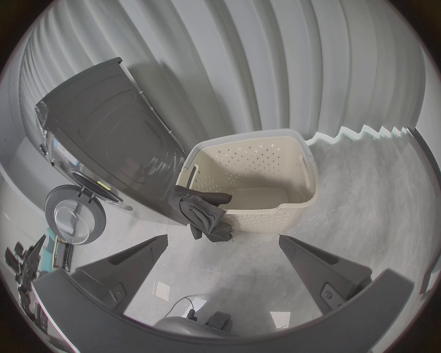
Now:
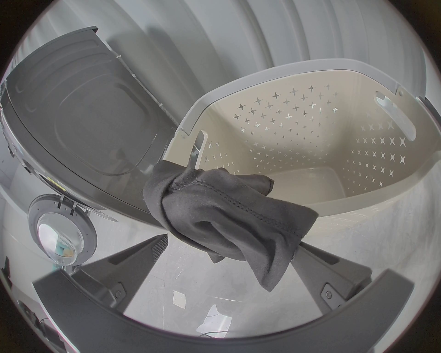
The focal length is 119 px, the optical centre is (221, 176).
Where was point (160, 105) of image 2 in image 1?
[170, 132]
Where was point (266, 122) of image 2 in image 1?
[234, 160]
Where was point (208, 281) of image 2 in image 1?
[190, 256]
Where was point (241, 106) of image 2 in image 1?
[220, 151]
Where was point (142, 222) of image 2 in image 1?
[155, 211]
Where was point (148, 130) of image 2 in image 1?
[162, 153]
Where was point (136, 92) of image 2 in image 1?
[154, 124]
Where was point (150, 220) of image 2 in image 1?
[160, 210]
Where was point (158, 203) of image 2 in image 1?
[178, 202]
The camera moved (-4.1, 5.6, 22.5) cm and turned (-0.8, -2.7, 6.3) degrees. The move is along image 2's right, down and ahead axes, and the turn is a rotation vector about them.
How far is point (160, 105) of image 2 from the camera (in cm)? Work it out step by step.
Same point in image 1: (170, 132)
Lens distortion: too large to triangulate
Depth ≈ 38.8 cm
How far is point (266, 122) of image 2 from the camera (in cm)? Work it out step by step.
Same point in image 1: (234, 160)
Lens distortion: too large to triangulate
Depth ≈ 27.9 cm
